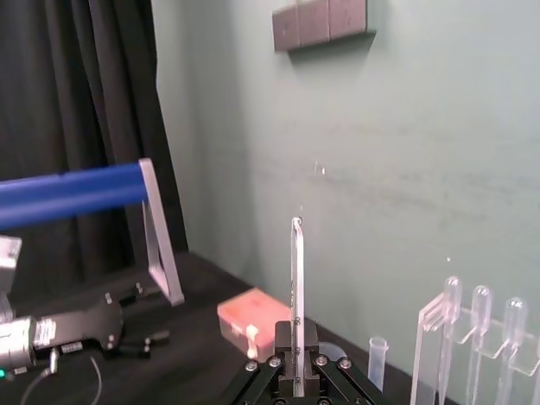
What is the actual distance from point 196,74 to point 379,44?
73.0cm

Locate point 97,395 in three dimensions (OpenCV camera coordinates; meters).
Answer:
(-0.226, 0.253, 0.440)

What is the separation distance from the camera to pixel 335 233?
868 mm

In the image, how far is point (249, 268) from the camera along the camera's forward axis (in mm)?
1258

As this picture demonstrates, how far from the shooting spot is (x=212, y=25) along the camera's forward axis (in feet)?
3.473

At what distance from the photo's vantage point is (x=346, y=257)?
858 millimetres

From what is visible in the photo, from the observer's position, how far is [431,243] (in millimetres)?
671

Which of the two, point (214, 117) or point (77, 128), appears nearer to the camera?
point (77, 128)

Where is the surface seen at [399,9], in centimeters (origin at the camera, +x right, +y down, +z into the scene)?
(23.5, -35.2, 61.5)

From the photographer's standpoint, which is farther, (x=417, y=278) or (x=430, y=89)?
(x=417, y=278)

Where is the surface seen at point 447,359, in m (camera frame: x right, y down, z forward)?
(0.163, 0.145, 0.306)

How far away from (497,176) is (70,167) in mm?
1113

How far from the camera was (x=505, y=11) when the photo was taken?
19.68 inches

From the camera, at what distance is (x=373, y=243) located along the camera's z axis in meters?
0.782

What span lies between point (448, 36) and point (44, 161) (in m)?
1.143

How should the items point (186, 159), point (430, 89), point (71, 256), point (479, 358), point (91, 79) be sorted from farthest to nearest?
point (186, 159)
point (71, 256)
point (91, 79)
point (430, 89)
point (479, 358)

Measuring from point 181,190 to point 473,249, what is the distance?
3.969 ft

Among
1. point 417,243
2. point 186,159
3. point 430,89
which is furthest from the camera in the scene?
point 186,159

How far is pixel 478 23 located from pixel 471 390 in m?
0.527

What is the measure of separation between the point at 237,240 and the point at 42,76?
0.801 metres

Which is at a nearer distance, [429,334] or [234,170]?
[429,334]

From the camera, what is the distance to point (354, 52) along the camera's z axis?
707 millimetres

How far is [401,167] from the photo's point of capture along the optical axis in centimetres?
68.4
